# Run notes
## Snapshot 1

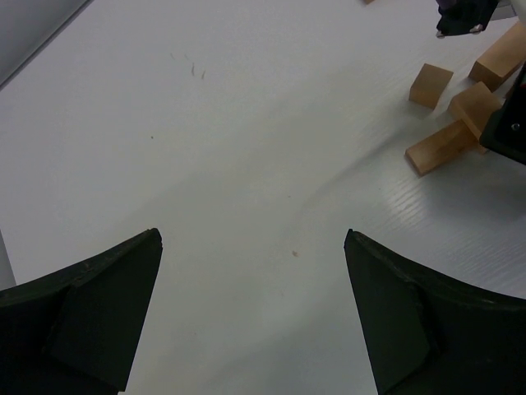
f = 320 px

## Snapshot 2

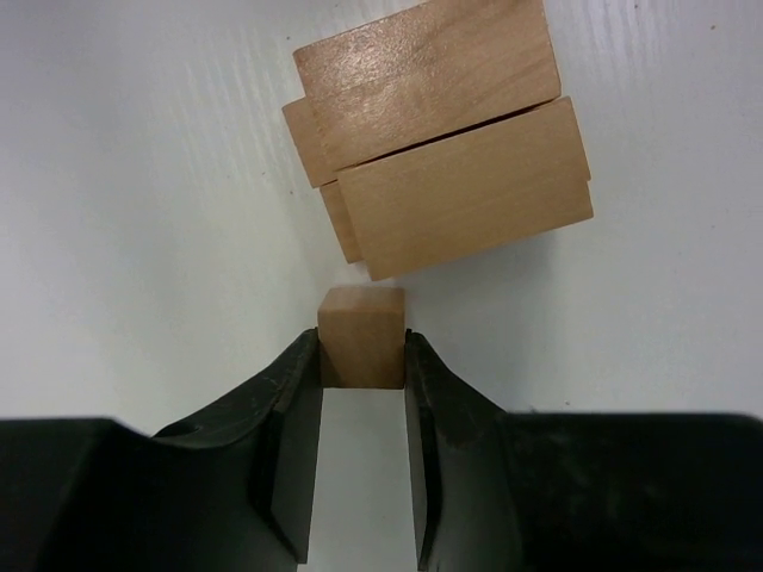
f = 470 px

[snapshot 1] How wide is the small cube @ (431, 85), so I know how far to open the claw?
0.9 inches
